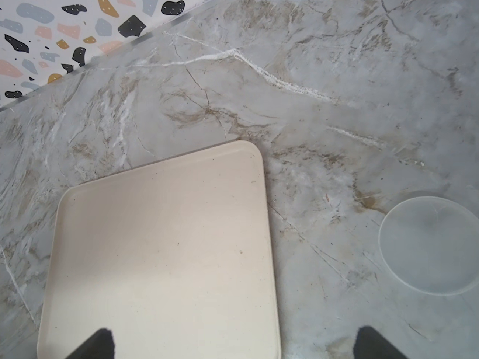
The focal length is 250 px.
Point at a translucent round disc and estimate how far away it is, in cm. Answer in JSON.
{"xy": [435, 246], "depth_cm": 22.9}
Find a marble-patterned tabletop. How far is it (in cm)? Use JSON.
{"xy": [346, 94], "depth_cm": 30.5}
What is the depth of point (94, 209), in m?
0.421
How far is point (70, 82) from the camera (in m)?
0.555
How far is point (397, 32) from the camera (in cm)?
29.9
